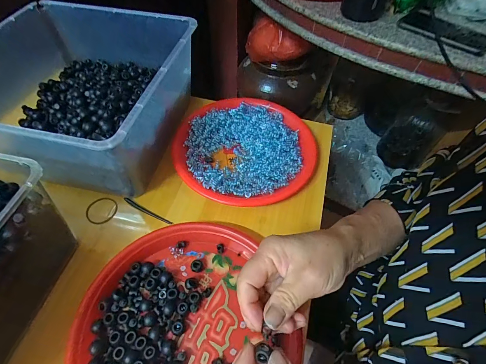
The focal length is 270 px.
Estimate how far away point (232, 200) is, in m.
0.44
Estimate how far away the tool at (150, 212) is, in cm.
39.5
